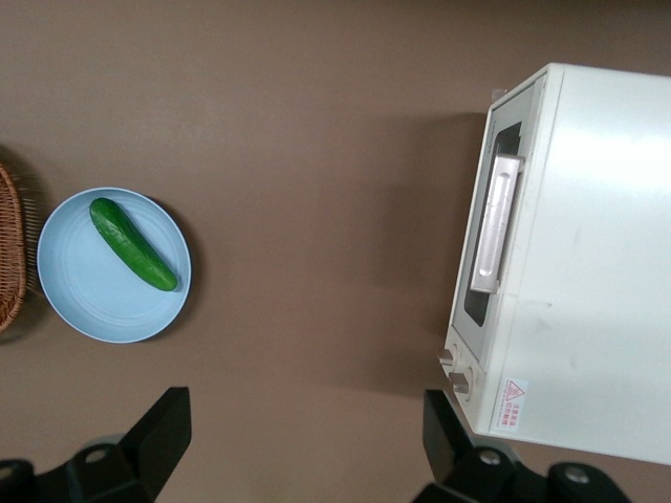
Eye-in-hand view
**Where does the knobs seen at 460,386 sit, left or right, with respect to the gripper?
Options: left | right**
right

**How much does the wrist need to advance for the fingertips to be even with the knobs seen at 460,386?
Options: 18 cm | 8 cm | 12 cm | 27 cm**
27 cm

